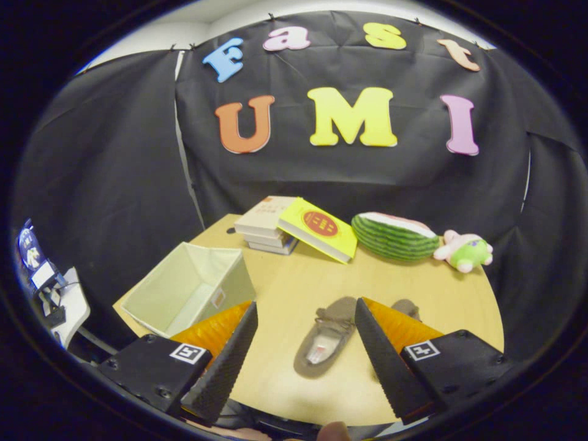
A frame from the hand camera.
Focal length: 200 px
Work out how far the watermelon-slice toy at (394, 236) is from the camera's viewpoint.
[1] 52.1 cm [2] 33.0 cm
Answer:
[1]
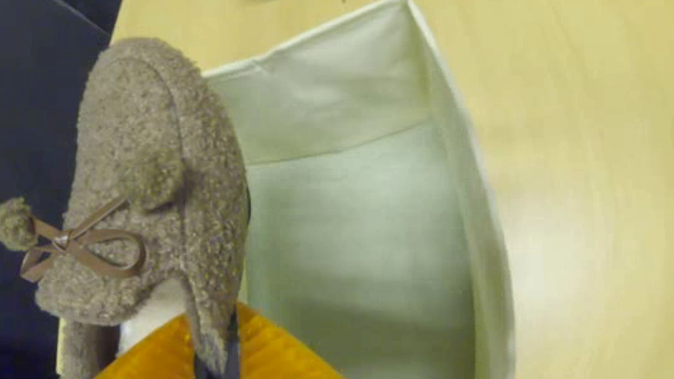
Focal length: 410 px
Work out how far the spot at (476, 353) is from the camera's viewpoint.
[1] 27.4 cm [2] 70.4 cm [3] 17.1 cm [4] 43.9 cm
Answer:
[1]
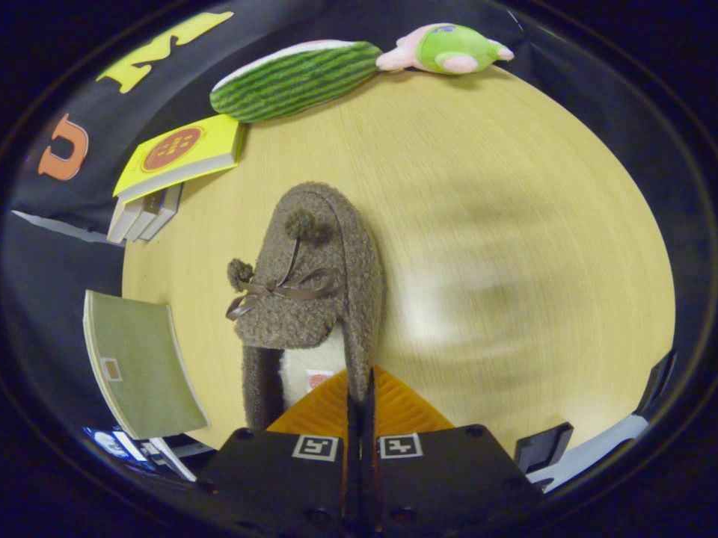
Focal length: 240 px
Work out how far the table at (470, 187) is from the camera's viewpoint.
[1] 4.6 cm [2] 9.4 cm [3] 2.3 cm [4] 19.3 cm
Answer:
[4]
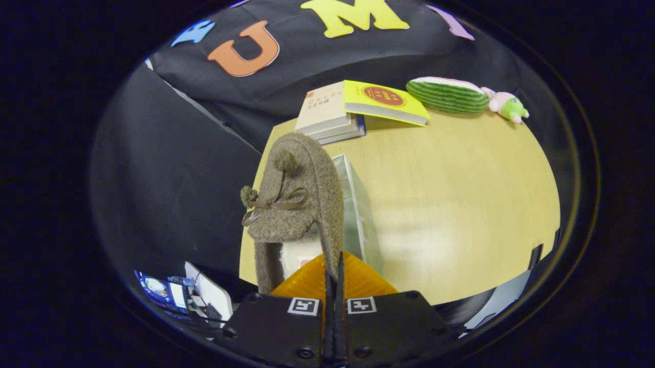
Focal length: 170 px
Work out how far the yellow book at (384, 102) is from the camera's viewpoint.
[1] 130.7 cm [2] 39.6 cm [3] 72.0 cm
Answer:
[2]
